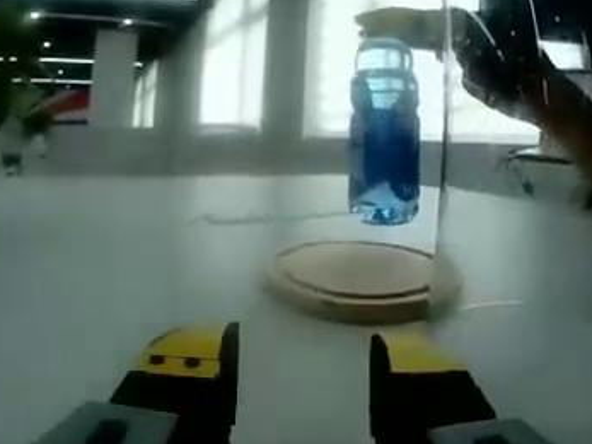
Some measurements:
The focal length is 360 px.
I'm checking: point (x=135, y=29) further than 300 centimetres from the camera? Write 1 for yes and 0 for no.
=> 1
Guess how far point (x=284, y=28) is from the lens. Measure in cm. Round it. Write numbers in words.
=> Two hundred seventy-two centimetres
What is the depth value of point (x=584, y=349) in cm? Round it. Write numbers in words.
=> Seventeen centimetres
